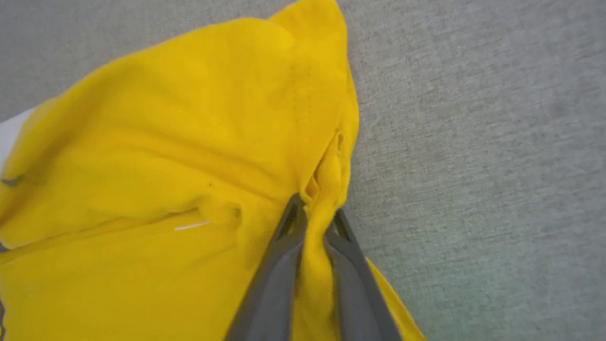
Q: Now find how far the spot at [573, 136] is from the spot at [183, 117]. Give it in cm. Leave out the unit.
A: 13.2
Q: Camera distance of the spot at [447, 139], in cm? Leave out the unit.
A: 8.9
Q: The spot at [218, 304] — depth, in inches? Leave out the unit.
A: 4.0
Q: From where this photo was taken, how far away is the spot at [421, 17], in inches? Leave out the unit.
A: 3.6
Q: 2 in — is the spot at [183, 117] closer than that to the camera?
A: No.
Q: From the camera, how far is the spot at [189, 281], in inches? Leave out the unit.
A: 4.1
